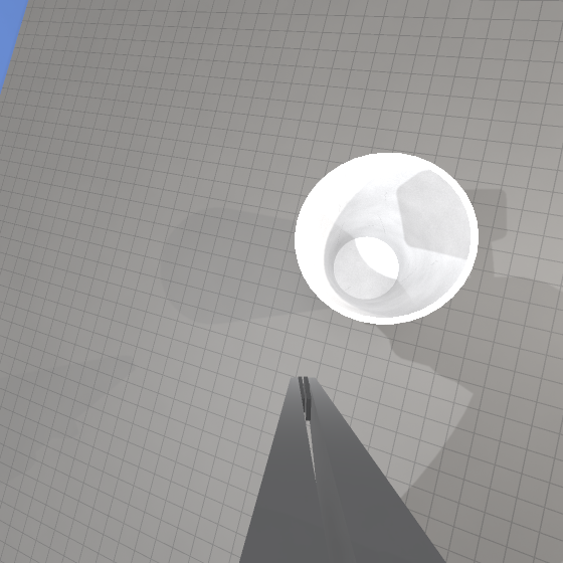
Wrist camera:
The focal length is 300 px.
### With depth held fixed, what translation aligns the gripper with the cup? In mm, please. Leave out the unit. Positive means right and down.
(+77, -47)

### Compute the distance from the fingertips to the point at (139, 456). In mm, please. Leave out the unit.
244

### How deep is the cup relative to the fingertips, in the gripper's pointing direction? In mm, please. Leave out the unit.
130

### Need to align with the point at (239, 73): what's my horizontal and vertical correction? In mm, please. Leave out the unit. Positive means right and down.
(-49, -200)

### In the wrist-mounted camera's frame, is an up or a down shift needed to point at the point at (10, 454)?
down

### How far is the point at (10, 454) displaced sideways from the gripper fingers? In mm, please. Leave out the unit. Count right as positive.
-290

